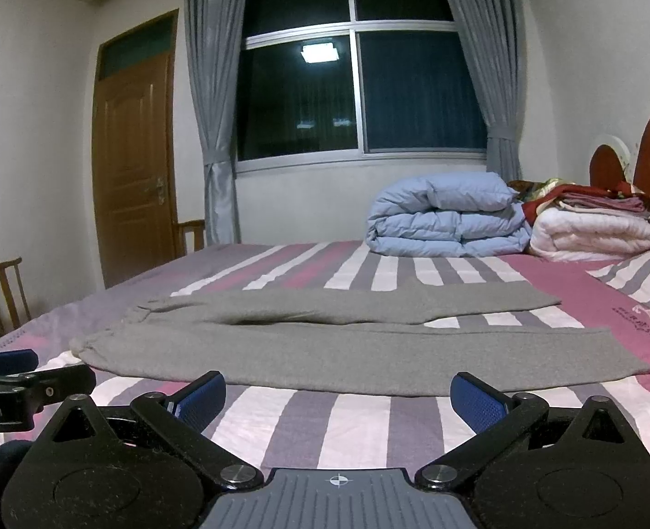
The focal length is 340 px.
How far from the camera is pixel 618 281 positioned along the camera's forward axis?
0.636 metres

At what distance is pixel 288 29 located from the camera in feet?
6.288

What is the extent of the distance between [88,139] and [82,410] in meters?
2.919

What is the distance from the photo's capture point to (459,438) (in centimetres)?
25.0

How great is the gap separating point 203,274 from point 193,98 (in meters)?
1.496

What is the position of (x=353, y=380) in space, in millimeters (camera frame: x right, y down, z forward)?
(32, 132, 375)

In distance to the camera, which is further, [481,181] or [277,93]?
[277,93]

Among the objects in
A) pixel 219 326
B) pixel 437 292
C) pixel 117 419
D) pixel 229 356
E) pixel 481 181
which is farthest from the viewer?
pixel 481 181

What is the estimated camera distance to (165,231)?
2144 millimetres

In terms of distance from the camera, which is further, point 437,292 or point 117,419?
point 437,292

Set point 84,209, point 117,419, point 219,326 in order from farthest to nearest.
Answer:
1. point 84,209
2. point 219,326
3. point 117,419

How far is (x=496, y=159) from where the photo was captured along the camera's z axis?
175.7cm

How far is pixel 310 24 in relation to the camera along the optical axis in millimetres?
1893

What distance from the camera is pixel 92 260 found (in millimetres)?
2257

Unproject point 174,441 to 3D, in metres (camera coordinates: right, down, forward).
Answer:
(-0.035, 0.039, 0.065)

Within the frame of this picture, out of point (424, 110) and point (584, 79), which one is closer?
point (584, 79)

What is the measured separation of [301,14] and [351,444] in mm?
2483

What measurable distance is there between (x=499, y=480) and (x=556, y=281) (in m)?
0.838

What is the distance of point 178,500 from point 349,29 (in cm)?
241.9

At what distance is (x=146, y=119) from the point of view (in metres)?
2.032

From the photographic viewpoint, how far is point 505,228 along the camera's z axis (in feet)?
3.379

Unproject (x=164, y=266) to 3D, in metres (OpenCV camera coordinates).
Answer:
(-0.621, 0.000, 1.226)

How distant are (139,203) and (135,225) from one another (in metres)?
0.160
